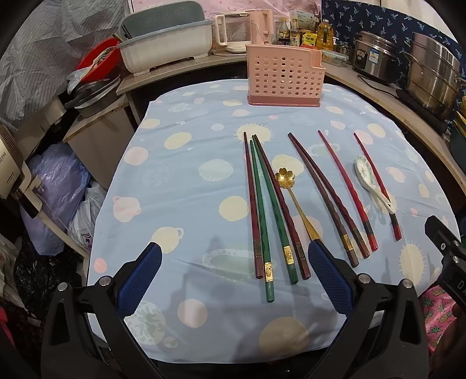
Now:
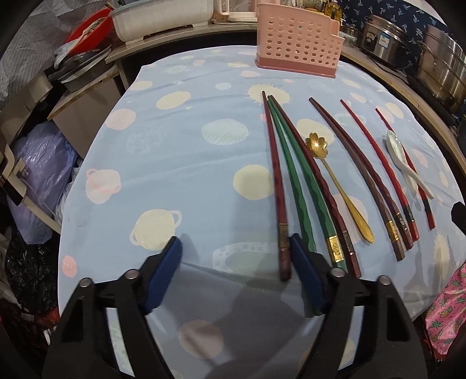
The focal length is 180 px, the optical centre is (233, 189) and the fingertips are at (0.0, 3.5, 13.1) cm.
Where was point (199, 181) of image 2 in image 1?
[196, 208]
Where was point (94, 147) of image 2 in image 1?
[117, 179]
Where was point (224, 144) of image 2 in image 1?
[214, 181]
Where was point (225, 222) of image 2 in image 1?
[212, 235]
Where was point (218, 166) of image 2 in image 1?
[209, 197]
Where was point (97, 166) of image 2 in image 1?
[121, 194]
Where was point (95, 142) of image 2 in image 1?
[117, 174]
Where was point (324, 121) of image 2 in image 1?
[298, 154]
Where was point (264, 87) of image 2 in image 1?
[250, 126]
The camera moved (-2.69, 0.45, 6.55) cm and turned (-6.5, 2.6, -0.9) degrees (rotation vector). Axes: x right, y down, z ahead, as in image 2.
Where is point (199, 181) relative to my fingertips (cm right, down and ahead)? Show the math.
Same point in image 1: (196, 208)
Lens distortion: small
Corrected for the turn = (196, 208) rotated by (6.5, -2.6, 0.9) degrees = (187, 187)
Disparity in x = 187 - 199 = -12 px
Pixels from centre = 187 - 233 = -46 px
Depth = (focal length * move right - pixels from centre * move ahead) / disparity = (180 * (-2.69) - (-46) * 6.55) / (-12) = (-484.2 - (-301.3)) / (-12) = -182.9 / (-12) = 15.2 cm
Right of the camera = (x - centre x) * depth / focal length = (199 - 233) * 15.2 / 180 = -2.9 cm
Down from the camera = (y - centre y) * depth / focal length = (181 - 189) * 15.2 / 180 = -0.7 cm
From the fingertips = (right, down, depth) - fingertips = (-2.9, -0.7, 15.2) - (0.0, 3.5, 13.1) = (-2.9, -4.2, 2.1) cm
Between the fingers? no
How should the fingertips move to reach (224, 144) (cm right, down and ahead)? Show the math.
Same point in image 1: (214, 181)
Lens distortion: small
Corrected for the turn = (214, 181) rotated by (6.5, -2.6, 0.9) degrees = (206, 160)
Disparity in x = 206 - 224 = -18 px
Pixels from centre = 206 - 233 = -27 px
Depth = (focal length * move right - pixels from centre * move ahead) / disparity = (180 * (-2.69) - (-27) * 6.55) / (-18) = (-484.2 - (-176.85)) / (-18) = -307.35 / (-18) = 17.1 cm
Right of the camera = (x - centre x) * depth / focal length = (224 - 233) * 17.1 / 180 = -0.9 cm
Down from the camera = (y - centre y) * depth / focal length = (144 - 189) * 17.1 / 180 = -4.3 cm
From the fingertips = (right, down, depth) - fingertips = (-0.9, -4.3, 17.1) - (0.0, 3.5, 13.1) = (-0.9, -7.8, 4.0) cm
Between the fingers? no
